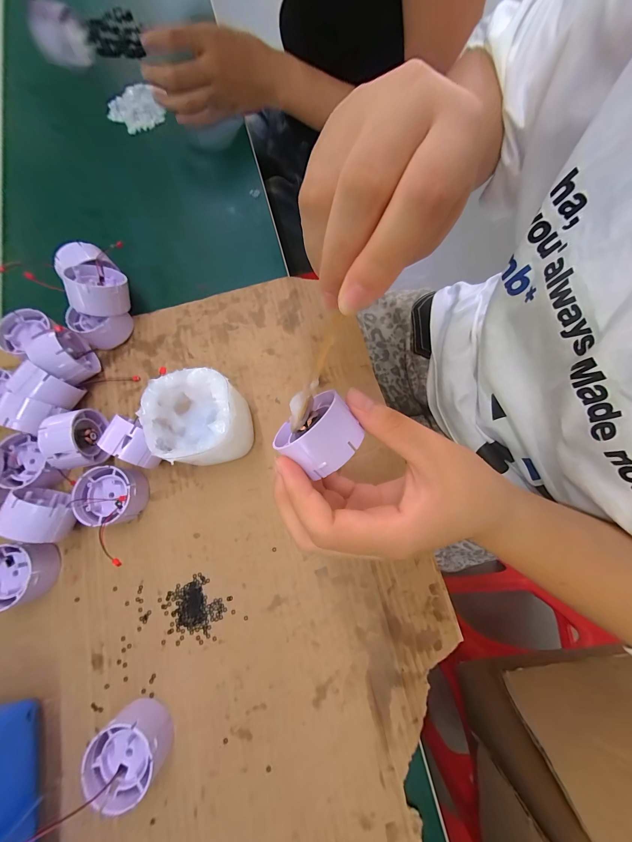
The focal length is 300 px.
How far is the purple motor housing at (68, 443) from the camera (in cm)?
24.5
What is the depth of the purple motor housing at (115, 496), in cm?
24.4
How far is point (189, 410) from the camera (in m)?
0.202
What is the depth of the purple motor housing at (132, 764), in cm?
20.1
